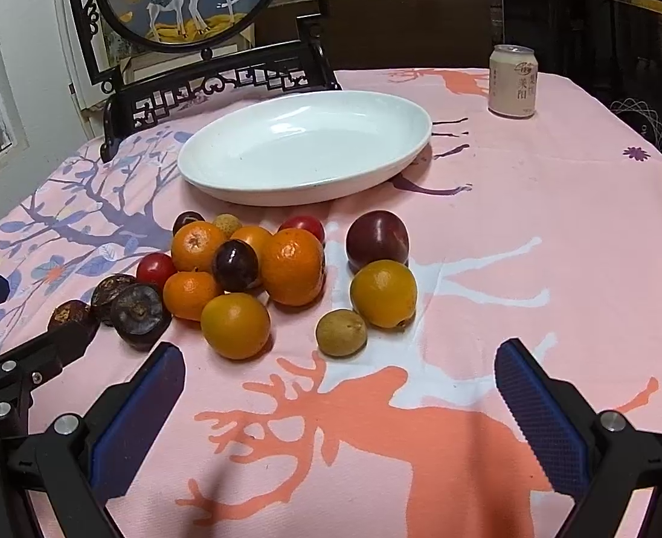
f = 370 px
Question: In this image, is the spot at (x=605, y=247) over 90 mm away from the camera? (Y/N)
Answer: Y.

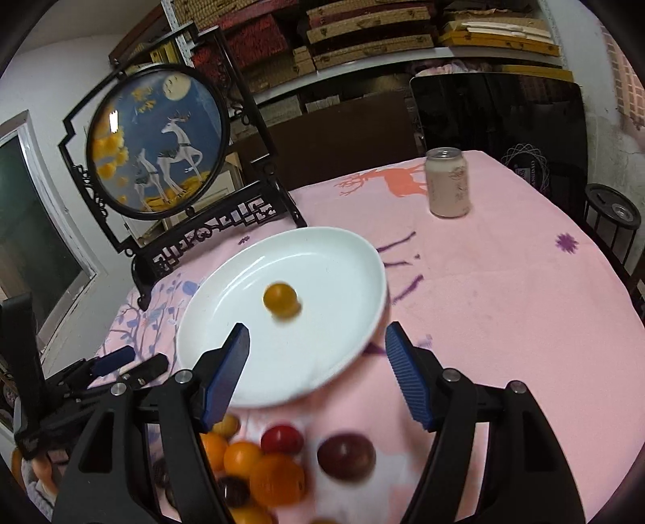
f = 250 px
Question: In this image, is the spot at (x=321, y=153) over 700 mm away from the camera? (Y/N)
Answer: Y.

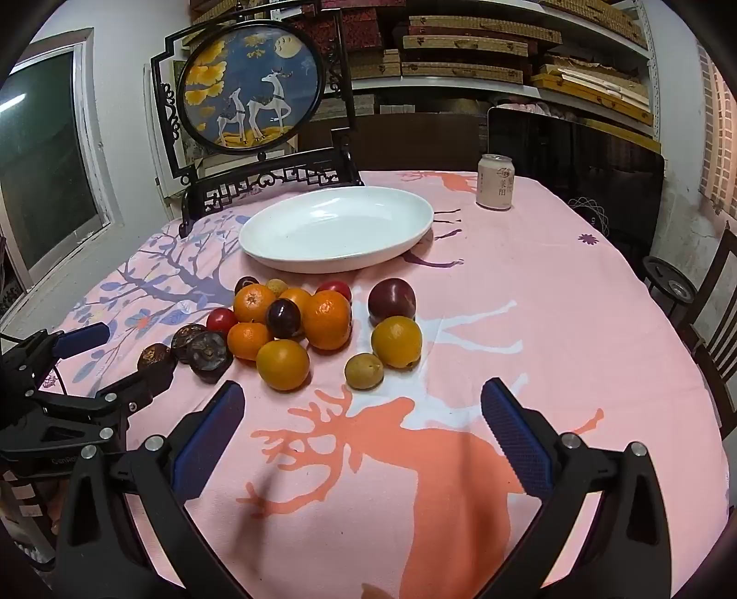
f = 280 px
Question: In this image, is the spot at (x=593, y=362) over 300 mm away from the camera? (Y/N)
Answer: N.

